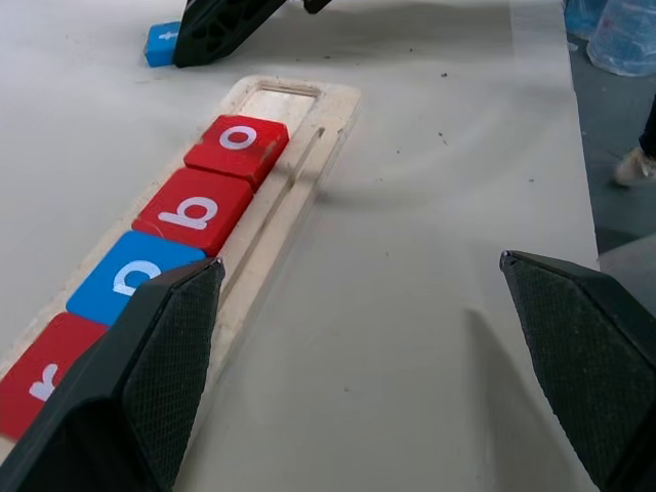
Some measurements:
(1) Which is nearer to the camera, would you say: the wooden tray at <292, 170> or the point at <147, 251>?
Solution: Checking the wooden tray at <292, 170> against the point at <147, 251>, the one with less depth is the point at <147, 251>.
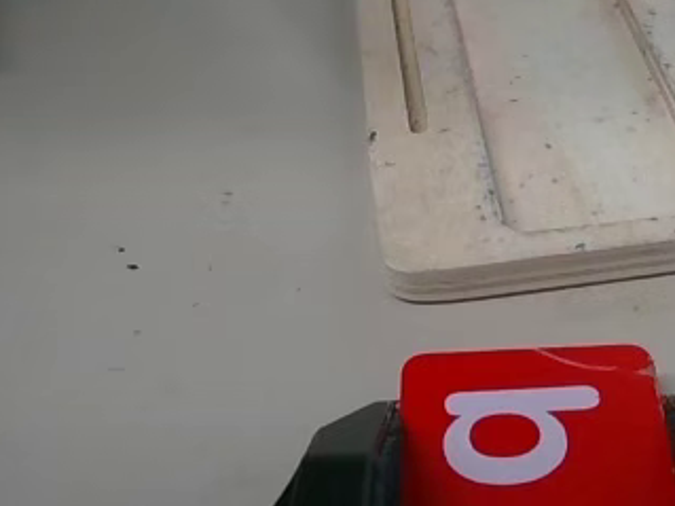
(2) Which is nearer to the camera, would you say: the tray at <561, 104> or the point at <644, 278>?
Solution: Checking the tray at <561, 104> against the point at <644, 278>, the one with less depth is the point at <644, 278>.
